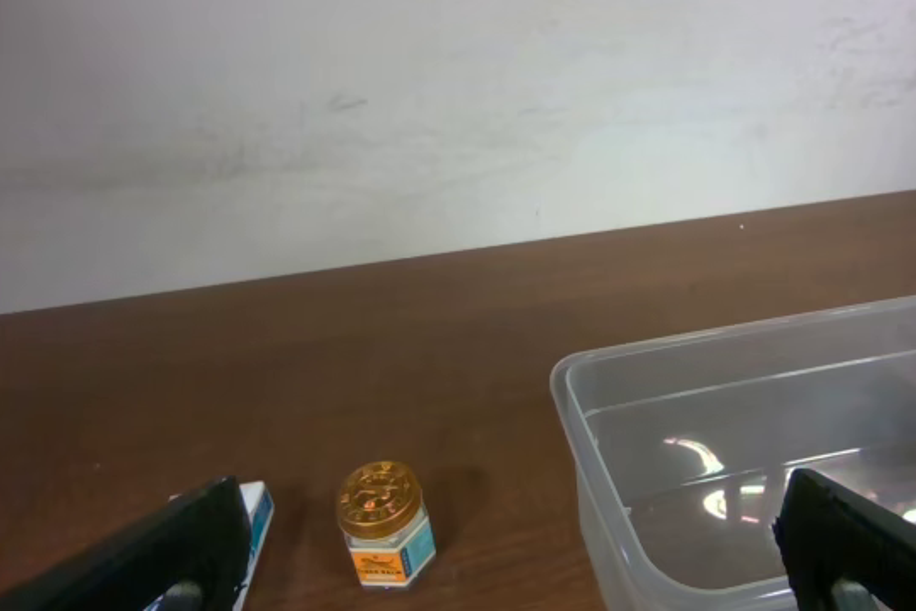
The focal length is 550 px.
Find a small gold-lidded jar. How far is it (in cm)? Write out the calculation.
Pixel: (384, 518)
Edge pixels: (345, 535), (425, 515)
Apparent span = sqrt((425 - 345)^2 + (535 - 515)^2) = 82 px
True span ≈ 3.7 cm
Depth = focal length * true span / apparent span = 550 * 3.7 / 82 = 24.8 cm
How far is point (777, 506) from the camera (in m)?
0.294
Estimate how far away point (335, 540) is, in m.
0.295
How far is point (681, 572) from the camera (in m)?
0.265
